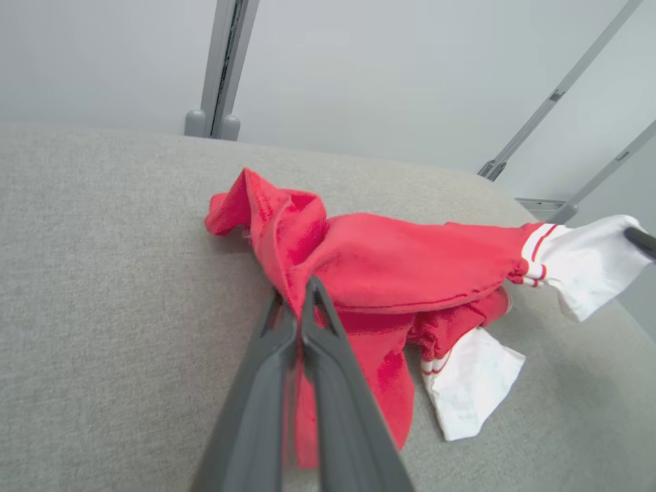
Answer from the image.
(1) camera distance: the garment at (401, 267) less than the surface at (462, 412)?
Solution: Yes
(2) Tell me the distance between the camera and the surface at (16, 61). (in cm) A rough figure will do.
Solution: 47
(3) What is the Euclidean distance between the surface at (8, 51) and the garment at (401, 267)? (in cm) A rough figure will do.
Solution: 65
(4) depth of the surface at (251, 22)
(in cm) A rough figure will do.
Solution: 58
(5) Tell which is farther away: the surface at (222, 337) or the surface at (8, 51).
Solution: surface at (8, 51)
